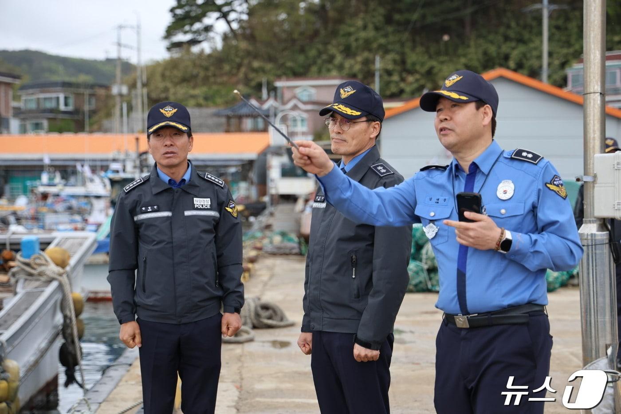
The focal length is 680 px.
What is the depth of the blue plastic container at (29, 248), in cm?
846.1
